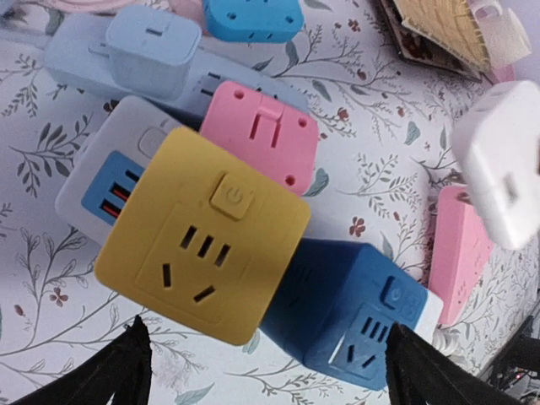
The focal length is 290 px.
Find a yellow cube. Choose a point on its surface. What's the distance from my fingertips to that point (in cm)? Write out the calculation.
Where the fingertips would meet: at (268, 344), depth ~ 9.4 cm
Yellow cube: at (203, 237), depth ~ 9.0 cm
Ahead = object depth - fingertip depth = 9.0 - 9.4 = -0.4 cm
Right of the fingertips ~ -2.1 cm
Down from the fingertips ~ -3.9 cm
Total distance = sqrt(ahead**2 + right**2 + down**2) = sqrt((-0.4)**2 + (-2.1)**2 + (-3.9)**2) = 4.4 cm
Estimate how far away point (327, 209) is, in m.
0.213
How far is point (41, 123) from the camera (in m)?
0.141
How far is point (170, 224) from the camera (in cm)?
8.6
